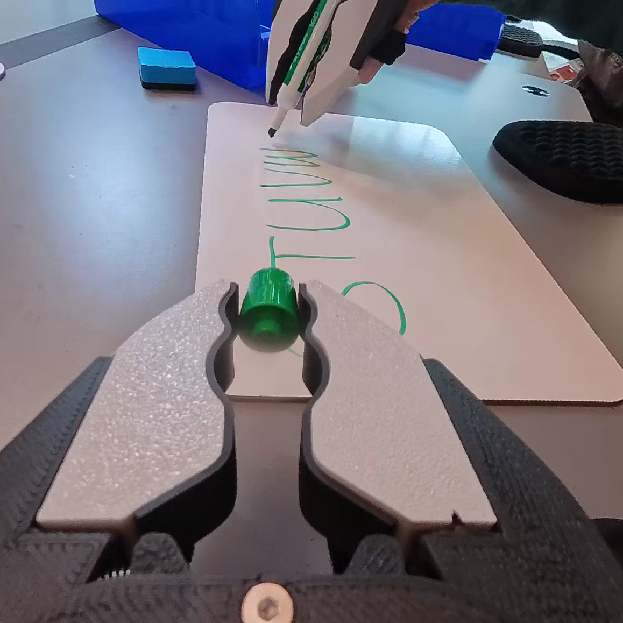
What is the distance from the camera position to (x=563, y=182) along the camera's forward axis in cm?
39.5

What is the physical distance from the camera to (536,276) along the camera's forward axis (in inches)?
11.91

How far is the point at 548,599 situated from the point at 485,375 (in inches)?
7.09

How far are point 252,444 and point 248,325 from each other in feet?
0.241

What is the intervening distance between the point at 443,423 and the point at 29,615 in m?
0.069

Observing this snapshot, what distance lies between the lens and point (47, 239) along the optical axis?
0.761 feet

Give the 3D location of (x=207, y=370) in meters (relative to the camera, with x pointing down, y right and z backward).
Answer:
(0.013, -0.023, -0.089)

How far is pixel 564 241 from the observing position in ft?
1.126

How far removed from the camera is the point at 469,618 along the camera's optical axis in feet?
0.168

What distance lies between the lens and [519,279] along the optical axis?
0.970ft

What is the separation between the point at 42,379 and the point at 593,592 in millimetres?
190

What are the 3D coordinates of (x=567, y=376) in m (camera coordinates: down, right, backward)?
(0.035, 0.131, -0.241)

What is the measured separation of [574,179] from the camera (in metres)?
0.392

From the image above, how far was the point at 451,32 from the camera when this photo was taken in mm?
671

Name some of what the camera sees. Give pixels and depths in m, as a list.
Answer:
- cap [268,316]: 0.121 m
